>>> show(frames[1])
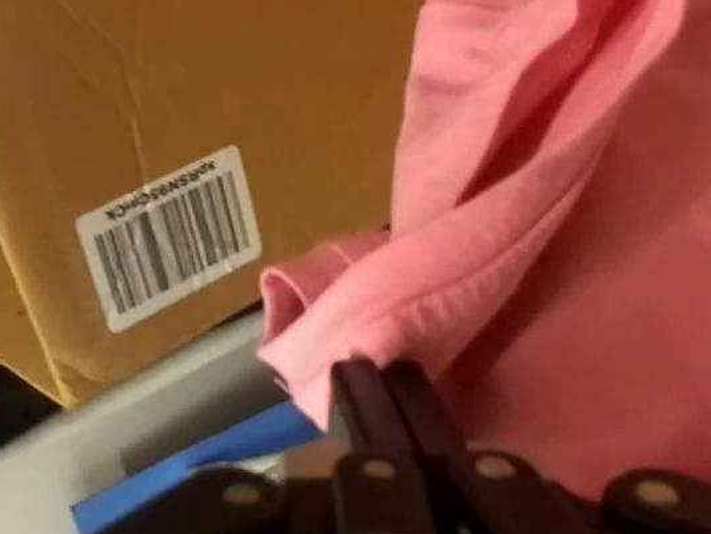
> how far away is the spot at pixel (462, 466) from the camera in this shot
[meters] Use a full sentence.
The estimated depth of the spot at pixel (462, 466) from the camera is 0.130 metres.
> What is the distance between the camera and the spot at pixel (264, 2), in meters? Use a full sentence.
The estimated depth of the spot at pixel (264, 2) from the camera is 0.381 metres.
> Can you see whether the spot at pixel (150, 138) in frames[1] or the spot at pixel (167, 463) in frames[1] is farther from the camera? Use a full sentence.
Of the pair the spot at pixel (150, 138) in frames[1] and the spot at pixel (167, 463) in frames[1], the one farther out is the spot at pixel (167, 463) in frames[1].
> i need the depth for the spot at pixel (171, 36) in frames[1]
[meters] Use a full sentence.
Along the camera's viewing axis, the spot at pixel (171, 36) in frames[1] is 0.354 metres out.
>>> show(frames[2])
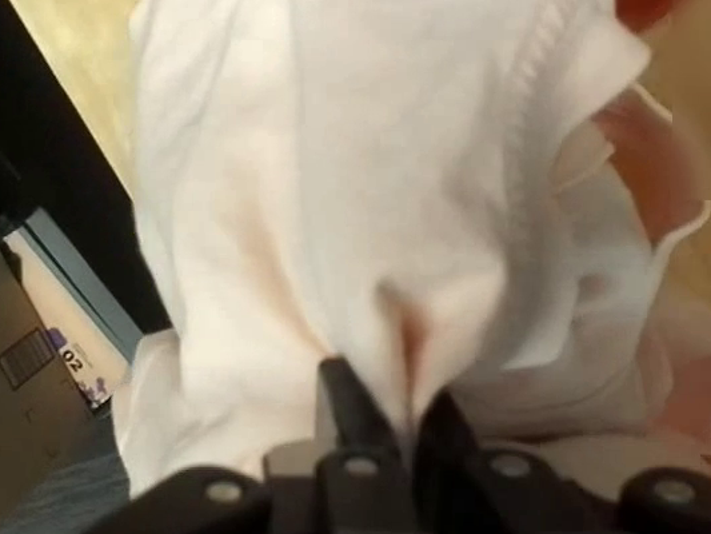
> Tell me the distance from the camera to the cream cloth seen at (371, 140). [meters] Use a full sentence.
Seen from the camera, the cream cloth seen at (371, 140) lies at a depth of 0.156 metres.
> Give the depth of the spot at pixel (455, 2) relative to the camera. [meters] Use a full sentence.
The range from the camera to the spot at pixel (455, 2) is 0.164 metres.
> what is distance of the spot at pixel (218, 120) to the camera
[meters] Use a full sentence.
Looking through the camera, the spot at pixel (218, 120) is about 0.167 metres away.
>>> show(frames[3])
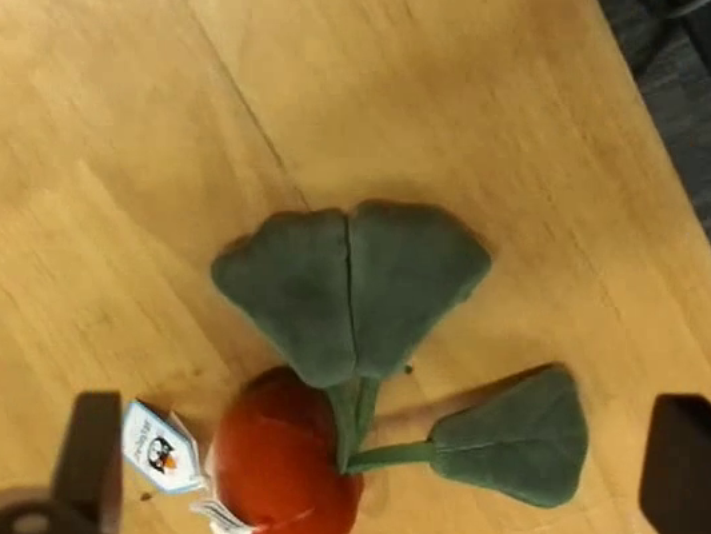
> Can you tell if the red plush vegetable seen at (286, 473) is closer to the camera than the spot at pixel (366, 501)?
yes
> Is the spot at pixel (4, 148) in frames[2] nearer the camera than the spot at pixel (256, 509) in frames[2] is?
no
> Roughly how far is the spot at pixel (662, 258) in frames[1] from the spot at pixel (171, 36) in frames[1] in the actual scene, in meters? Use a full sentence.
The estimated distance from the spot at pixel (171, 36) in frames[1] to the spot at pixel (662, 258) in frames[1] is 0.209 metres.
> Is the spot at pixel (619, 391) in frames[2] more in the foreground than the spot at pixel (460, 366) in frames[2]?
no
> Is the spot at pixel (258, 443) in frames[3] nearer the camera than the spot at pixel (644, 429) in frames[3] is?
yes
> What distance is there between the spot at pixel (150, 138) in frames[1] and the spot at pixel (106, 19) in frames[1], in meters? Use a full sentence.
Between the spot at pixel (150, 138) in frames[1] and the spot at pixel (106, 19) in frames[1], the distance is 0.045 metres.
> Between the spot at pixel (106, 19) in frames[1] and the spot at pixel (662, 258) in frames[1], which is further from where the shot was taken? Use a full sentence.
Of the spot at pixel (662, 258) in frames[1] and the spot at pixel (106, 19) in frames[1], the more distant from the viewpoint is the spot at pixel (106, 19) in frames[1].
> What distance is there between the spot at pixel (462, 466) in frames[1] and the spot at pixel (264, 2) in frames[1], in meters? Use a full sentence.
Taking depth into account, the spot at pixel (462, 466) in frames[1] and the spot at pixel (264, 2) in frames[1] are 0.286 metres apart.
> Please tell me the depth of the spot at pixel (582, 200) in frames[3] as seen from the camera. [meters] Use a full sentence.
Relative to the camera, the spot at pixel (582, 200) in frames[3] sits at a depth of 0.447 metres.
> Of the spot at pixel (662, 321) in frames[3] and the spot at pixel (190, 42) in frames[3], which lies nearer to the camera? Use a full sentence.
Checking the spot at pixel (662, 321) in frames[3] against the spot at pixel (190, 42) in frames[3], the one with less depth is the spot at pixel (190, 42) in frames[3].
